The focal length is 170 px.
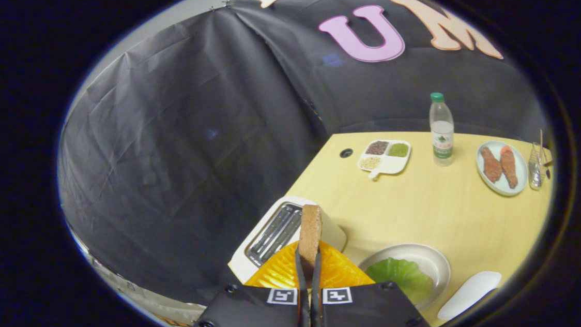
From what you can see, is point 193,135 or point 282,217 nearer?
point 282,217

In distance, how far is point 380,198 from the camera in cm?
37.4

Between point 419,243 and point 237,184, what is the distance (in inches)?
28.45

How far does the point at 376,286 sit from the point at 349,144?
25.85 inches

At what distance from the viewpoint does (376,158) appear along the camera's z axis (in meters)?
0.475

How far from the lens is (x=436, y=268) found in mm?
152

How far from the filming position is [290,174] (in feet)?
2.915

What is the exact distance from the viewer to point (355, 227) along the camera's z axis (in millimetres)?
349

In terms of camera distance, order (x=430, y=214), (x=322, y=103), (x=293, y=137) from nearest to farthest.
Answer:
(x=430, y=214) → (x=322, y=103) → (x=293, y=137)

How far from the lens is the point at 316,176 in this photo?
59.4cm

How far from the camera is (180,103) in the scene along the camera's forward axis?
0.572m

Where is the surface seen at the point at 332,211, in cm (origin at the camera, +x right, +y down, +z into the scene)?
(11.1, 14.6, 42.6)

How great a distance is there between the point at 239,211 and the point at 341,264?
2.436ft

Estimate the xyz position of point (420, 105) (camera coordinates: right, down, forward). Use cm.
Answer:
(47.1, -26.7, 45.9)

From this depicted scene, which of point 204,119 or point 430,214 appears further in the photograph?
point 204,119

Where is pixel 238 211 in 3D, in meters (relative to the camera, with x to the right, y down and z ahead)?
(-0.254, 0.255, 0.747)

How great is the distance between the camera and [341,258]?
9.6cm

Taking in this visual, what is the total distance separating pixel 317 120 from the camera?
850 mm

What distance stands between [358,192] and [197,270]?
89.0 cm

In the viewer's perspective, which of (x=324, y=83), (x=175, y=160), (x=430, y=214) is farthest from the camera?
(x=324, y=83)

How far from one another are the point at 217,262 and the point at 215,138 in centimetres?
69.7

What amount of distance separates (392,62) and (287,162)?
2.343ft

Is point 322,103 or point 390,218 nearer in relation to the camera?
point 390,218
